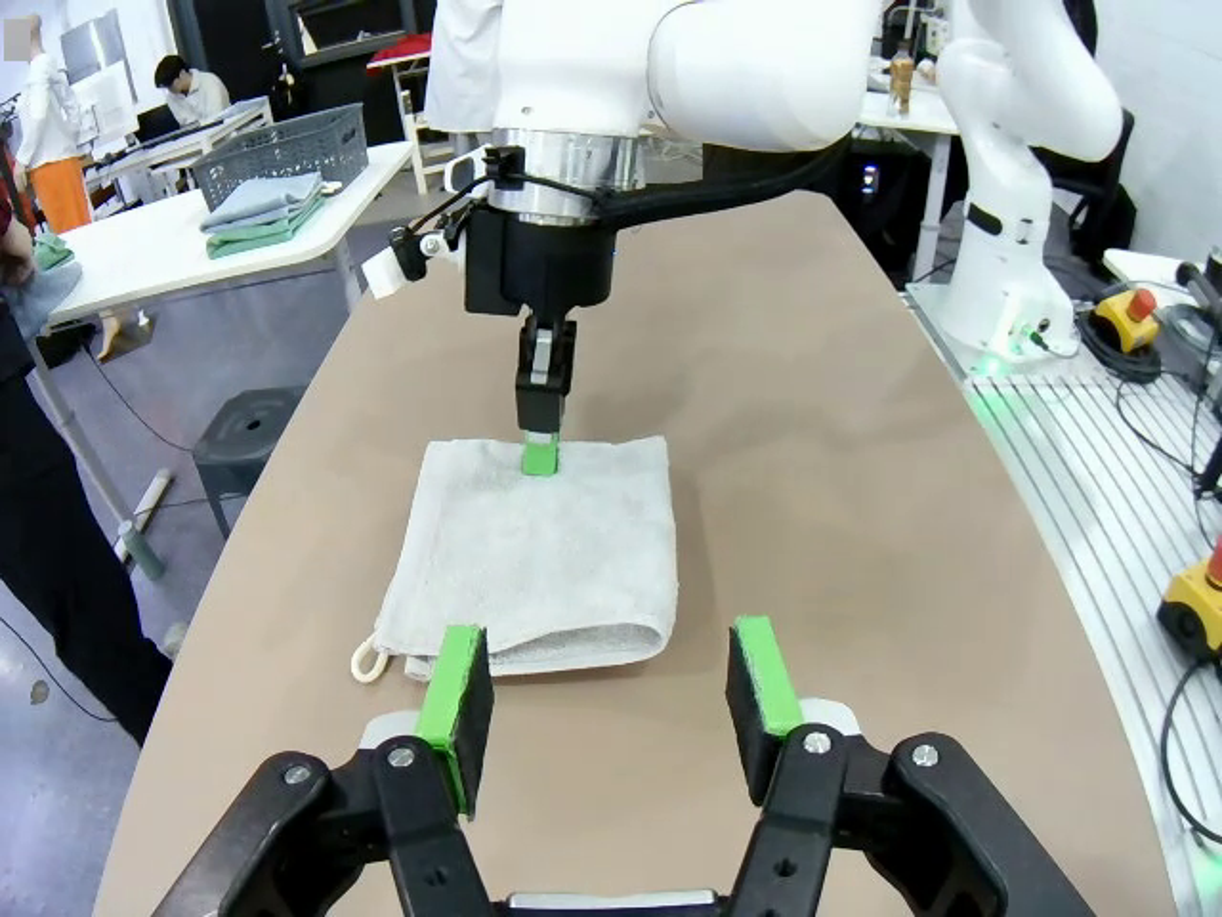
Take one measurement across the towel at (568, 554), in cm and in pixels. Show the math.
Physical size ≈ 18.2 cm
Edges: (399, 561), (675, 550)
Apparent size = √((675 − 399)² + (561 − 550)²) = 276 px
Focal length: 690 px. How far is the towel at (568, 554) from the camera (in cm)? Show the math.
Depth = focal length × physical size ÷ apparent size = 690 × 18.2 ÷ 276 = 45.5 cm
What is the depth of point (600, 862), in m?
0.296
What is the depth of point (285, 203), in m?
0.941
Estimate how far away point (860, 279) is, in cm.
70.2
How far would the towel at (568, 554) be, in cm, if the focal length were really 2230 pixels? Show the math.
Depth = focal length × physical size ÷ apparent size = 2230 × 18.2 ÷ 276 = 147.1 cm
